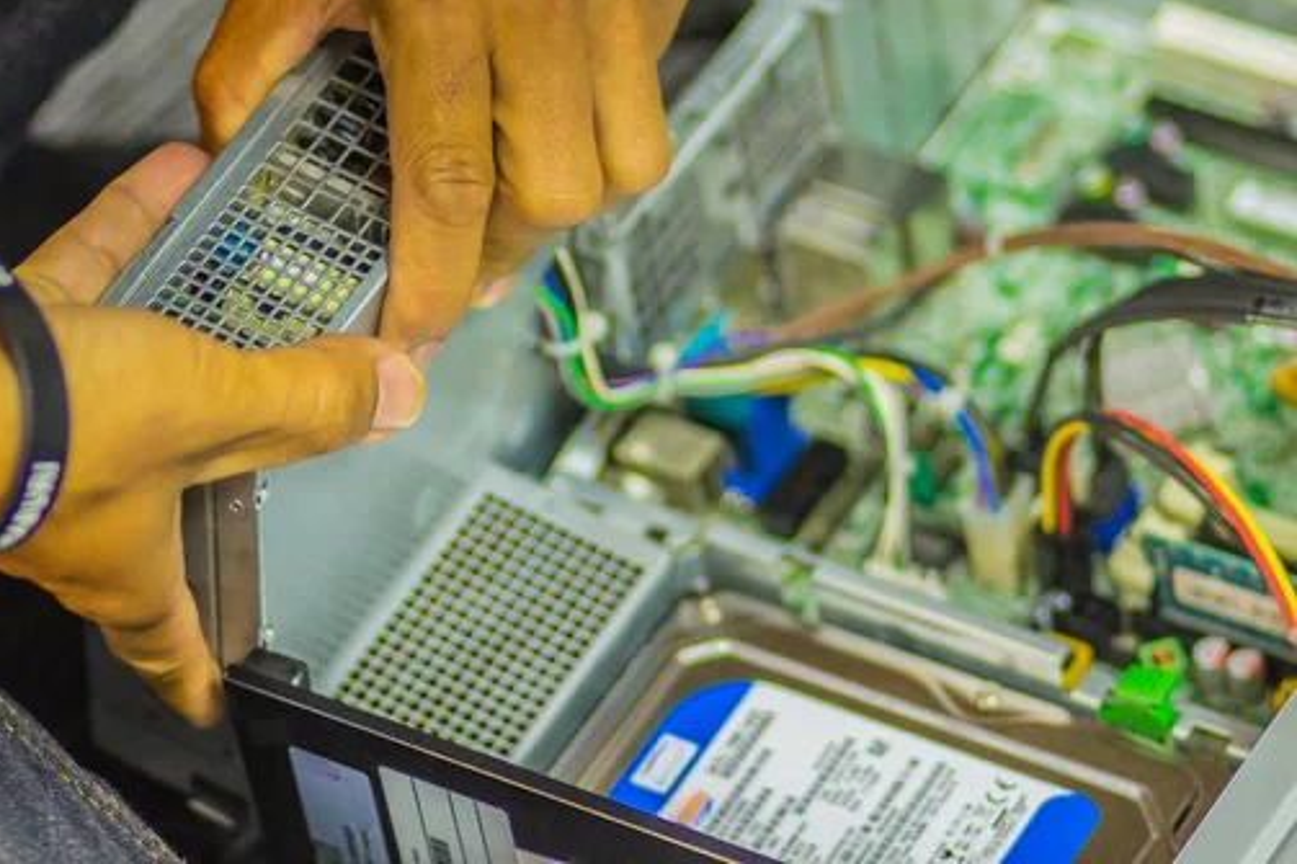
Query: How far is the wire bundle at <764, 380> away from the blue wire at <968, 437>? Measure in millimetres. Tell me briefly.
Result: Roughly 55mm.
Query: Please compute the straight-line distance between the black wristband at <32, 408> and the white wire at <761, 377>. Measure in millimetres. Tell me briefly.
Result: Roughly 243mm in a straight line.
